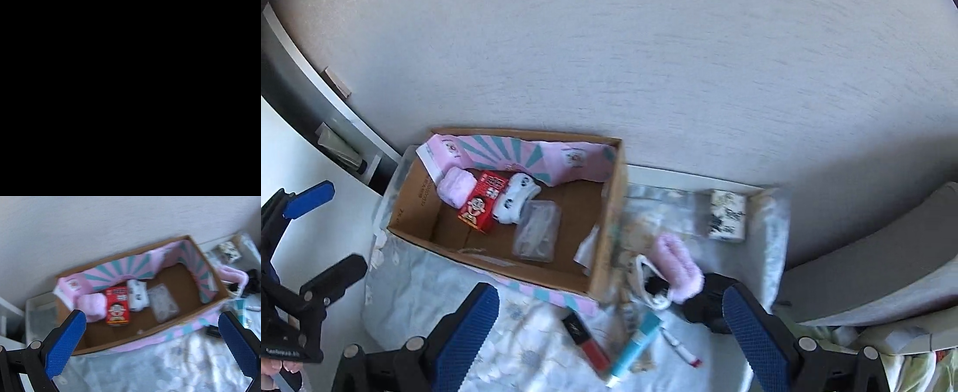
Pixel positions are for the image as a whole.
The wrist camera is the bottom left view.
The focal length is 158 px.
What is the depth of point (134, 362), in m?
0.315
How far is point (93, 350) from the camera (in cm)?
24.1
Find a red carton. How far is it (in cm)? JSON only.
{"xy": [117, 308], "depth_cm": 34.5}
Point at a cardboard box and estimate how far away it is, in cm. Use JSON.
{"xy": [152, 335], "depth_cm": 26.2}
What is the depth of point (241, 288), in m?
0.355
